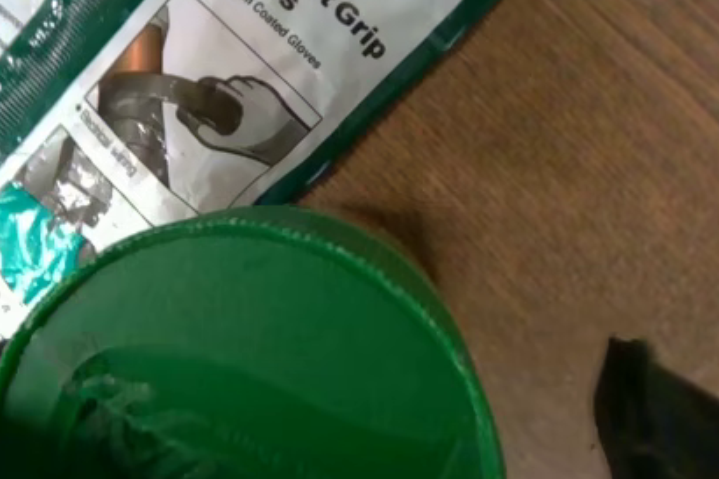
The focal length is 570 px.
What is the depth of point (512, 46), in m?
0.146
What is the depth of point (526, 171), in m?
0.144
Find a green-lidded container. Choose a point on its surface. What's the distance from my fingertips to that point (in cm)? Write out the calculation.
Where the fingertips would meet: at (304, 378), depth ≈ 9.5 cm
Green-lidded container: at (241, 355), depth ≈ 6.6 cm
Forward = object depth - fingertip depth = 6.6 - 9.5 = -2.9 cm
Right of the fingertips ≈ -0.7 cm
Down from the fingertips ≈ -1.3 cm
Straight-line distance = √(forward² + right² + down²) = √((-2.9)² + (-0.7)² + (-1.3)²) = 3.3 cm
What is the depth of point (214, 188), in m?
0.139
